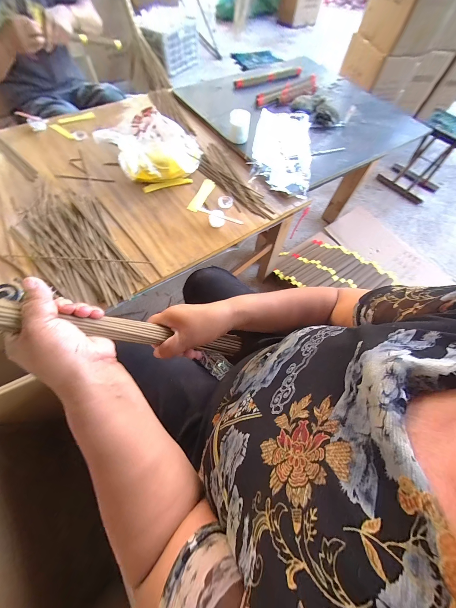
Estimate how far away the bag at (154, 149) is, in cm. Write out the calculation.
Edges: (93, 133), (202, 153)
Real size ≈ 32.2 cm
Size in pixels = √((202 − 93)² + (153 − 133)²) = 111 px
Focal length ≈ 210 px
Depth = focal length × real size / size in pixels = 210 × 32.2 / 111 = 60.9 cm
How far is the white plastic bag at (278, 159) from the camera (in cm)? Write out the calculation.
Edges: (281, 112), (282, 192)
Real size ≈ 25.4 cm
Size in pixels = √((282 − 281)² + (192 − 112)²) = 80 px
Depth = focal length × real size / size in pixels = 210 × 25.4 / 80 = 66.7 cm
